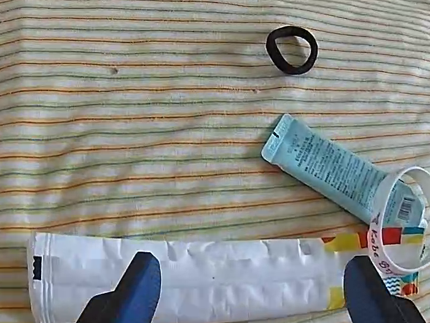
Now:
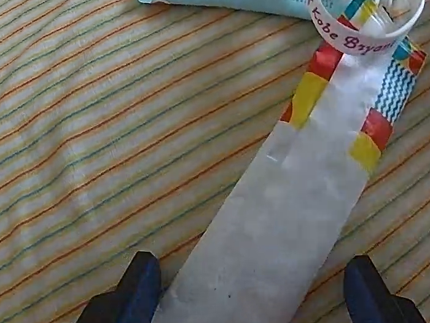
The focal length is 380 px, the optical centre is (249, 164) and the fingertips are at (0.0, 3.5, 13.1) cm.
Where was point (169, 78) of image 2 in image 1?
[266, 233]
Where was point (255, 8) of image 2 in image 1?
[340, 204]
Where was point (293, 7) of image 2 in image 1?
[364, 213]
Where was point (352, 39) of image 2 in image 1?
[385, 263]
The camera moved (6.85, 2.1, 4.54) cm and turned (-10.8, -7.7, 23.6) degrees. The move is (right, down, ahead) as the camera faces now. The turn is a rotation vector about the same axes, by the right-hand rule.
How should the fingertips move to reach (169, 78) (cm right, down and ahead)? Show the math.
In image 1: (266, 233)
Lens distortion: small
Corrected for the turn = (266, 233) rotated by (10.8, 7.7, -23.6) degrees = (328, 140)
Shift in x = 328 - 169 = 159 px
Pixels from centre = 328 - 249 = 79 px
Depth = (focal length * move right - pixels from centre * move ahead) / shift = (380 * 6.85 - 79 * 4.54) / 159 = (2603 - 358.66) / 159 = 2244.34 / 159 = 14.1 cm
Right of the camera ≈ -3.1 cm
Down from the camera ≈ -3.3 cm
Offset = (right, down, depth) - fingertips = (-3.1, -3.3, 14.1) - (0.0, 3.5, 13.1) = (-3.1, -6.8, 1.0) cm
Would closing now pinch that exact spot? no
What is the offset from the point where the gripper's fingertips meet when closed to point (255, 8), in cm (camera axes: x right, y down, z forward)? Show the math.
In image 1: (340, 204)
Lens distortion: significant, but it mostly cancels in the depth
Corrected for the turn = (340, 204) rotated by (10.8, 7.7, -23.6) degrees = (390, 82)
Shift in x = 390 - 255 = 135 px
Pixels from centre = 390 - 249 = 141 px
Depth = (focal length * move right - pixels from centre * move ahead) / shift = (380 * 6.85 - 141 * 4.54) / 135 = (2603 - 640.14) / 135 = 1962.86 / 135 = 14.5 cm
Right of the camera ≈ 0.3 cm
Down from the camera ≈ -6.3 cm
Offset = (right, down, depth) - fingertips = (0.3, -6.3, 14.5) - (0.0, 3.5, 13.1) = (0.3, -9.8, 1.4) cm
Would closing now pinch that exact spot? no
